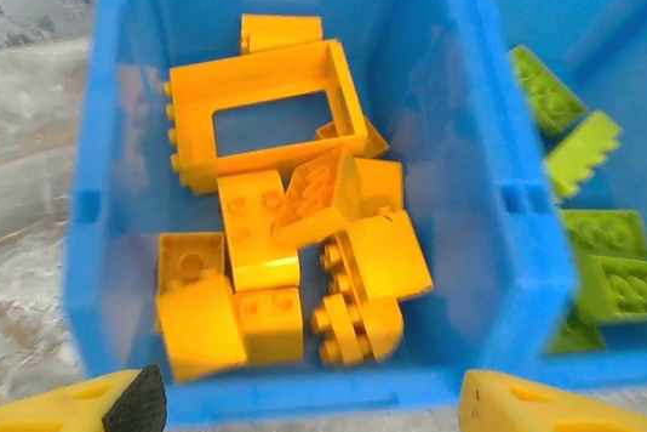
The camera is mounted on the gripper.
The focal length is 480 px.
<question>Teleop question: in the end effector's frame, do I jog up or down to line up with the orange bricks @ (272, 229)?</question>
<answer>down</answer>
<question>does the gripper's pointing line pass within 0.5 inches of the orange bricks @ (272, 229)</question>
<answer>nope</answer>
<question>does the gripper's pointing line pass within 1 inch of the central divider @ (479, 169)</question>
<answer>nope</answer>
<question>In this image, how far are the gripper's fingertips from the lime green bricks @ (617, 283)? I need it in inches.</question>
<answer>9</answer>
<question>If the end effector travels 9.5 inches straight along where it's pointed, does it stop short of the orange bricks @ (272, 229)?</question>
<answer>nope</answer>
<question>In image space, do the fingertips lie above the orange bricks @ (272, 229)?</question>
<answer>nope</answer>
